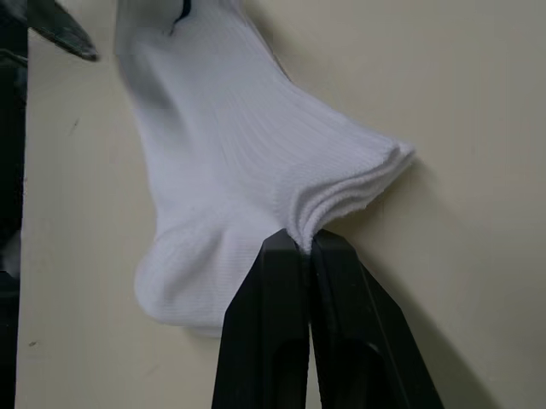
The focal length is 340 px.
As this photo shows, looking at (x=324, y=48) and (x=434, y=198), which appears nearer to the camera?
(x=434, y=198)

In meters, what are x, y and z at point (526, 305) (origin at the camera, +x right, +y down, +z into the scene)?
(0.071, 0.028, 0.091)

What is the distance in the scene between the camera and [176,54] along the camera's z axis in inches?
7.26

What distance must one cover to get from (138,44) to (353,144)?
0.155m

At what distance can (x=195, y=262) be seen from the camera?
110mm

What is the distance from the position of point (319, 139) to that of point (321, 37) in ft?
0.223

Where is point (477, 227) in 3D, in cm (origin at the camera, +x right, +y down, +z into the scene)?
(6.3, 0.7, 10.1)

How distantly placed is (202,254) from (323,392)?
0.059m

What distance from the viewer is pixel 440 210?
10.4 cm

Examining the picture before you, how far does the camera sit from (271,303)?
6.3cm

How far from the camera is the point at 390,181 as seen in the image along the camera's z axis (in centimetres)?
10.7

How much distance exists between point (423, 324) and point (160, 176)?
0.121 m

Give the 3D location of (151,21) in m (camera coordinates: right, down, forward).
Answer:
(-0.070, -0.108, 0.195)

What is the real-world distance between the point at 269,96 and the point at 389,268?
87mm

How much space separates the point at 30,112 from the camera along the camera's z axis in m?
0.236

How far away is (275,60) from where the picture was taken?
0.158m

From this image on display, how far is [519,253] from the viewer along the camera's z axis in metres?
0.095

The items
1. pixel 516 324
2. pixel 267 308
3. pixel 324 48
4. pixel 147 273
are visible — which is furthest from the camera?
pixel 324 48

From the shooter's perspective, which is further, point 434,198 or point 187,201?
point 187,201

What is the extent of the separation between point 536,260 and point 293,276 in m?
0.075

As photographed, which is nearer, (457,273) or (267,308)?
(267,308)

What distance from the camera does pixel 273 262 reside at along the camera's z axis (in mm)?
72

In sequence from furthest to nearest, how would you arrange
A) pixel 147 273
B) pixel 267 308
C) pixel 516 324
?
pixel 147 273
pixel 516 324
pixel 267 308
